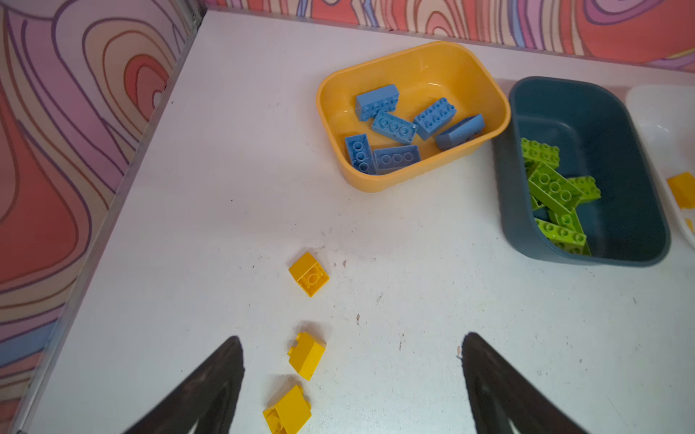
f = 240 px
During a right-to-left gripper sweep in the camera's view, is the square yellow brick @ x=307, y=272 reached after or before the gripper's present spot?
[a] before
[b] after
b
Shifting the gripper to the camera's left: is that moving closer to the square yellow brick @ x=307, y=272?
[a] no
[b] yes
b
